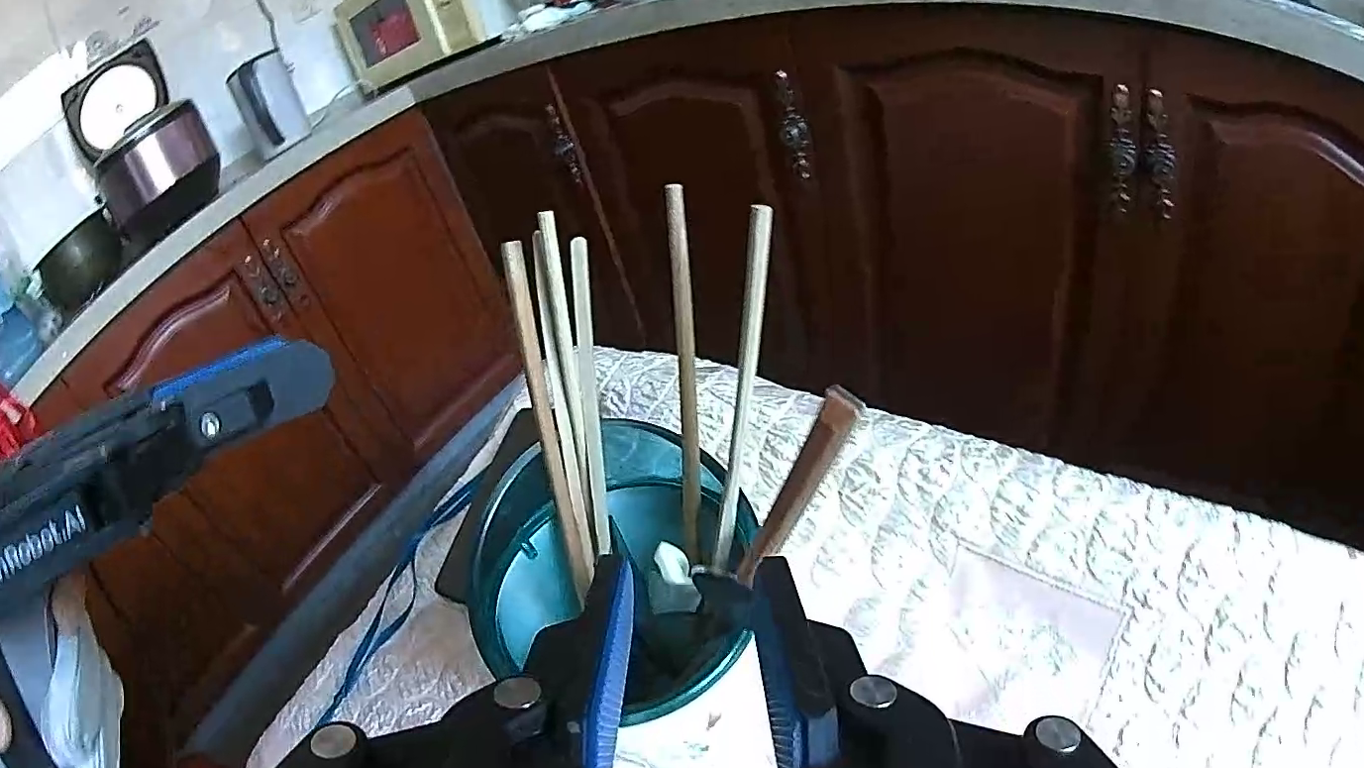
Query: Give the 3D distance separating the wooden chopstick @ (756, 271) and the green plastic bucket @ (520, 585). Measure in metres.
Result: The distance is about 0.17 meters.
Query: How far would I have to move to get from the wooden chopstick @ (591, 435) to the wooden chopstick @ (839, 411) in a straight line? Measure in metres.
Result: I get 0.13 meters.
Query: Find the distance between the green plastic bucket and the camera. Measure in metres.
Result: Somewhere near 0.26 meters.
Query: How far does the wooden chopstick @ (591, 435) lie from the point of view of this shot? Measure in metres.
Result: It's roughly 0.26 meters from the lens.
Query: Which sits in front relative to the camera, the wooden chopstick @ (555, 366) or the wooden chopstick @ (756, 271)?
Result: The wooden chopstick @ (756, 271) is nearer.
